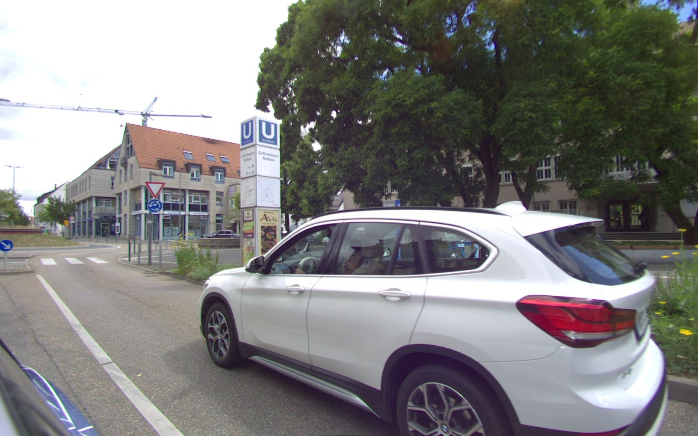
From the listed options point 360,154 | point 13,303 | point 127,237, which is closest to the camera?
point 13,303

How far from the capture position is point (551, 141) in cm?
1077

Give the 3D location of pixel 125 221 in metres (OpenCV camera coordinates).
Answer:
(-31.93, 0.69, 53.00)

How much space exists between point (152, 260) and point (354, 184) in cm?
1163

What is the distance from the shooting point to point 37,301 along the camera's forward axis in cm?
736

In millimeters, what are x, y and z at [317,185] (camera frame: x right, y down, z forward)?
(-1228, -1463, 17450)

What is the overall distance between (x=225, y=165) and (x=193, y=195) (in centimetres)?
803

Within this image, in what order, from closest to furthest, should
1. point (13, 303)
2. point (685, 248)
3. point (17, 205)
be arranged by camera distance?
point (685, 248), point (13, 303), point (17, 205)

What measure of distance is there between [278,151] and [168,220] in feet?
190

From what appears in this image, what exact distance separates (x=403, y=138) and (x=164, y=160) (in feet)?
160

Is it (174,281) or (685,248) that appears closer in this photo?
(685,248)

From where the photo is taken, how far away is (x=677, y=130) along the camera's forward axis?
10198 mm

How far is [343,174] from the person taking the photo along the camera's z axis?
14.2m

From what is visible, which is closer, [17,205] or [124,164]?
[17,205]

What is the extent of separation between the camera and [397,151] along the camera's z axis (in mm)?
12200

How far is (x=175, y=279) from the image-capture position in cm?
1081

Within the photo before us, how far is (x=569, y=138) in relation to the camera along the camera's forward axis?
451 inches

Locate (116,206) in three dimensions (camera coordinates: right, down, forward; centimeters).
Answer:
(-3840, -174, 6139)

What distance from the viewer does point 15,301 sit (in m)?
7.34

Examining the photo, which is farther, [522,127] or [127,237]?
[127,237]

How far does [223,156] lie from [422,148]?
54.1 m

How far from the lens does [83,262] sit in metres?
18.6

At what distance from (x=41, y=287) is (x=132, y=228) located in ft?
155
